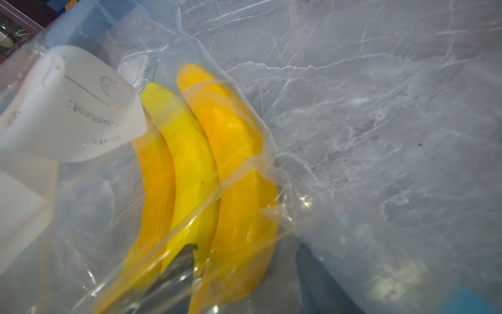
Input: Horizontally in the image, which side of the bag located at (x=81, y=217) is the gripper on?
(A) right
(B) left
Output: (A)
Input: Taking the outer orange banana located at (x=236, y=168) as the fixed target, in which direction, right or left, must the bag located at (x=81, y=217) travel within the frame?
(A) left
(B) right
Output: (B)
Input: If someone dragged the bag located at (x=81, y=217) to the outer orange banana located at (x=236, y=168), would that drag bring the object closer to the camera or farther from it?
(A) farther
(B) closer
Output: (B)
Input: Which vertical image direction should the gripper follow to line up with the outer orange banana located at (x=236, y=168)?
(A) up
(B) down
Output: (A)
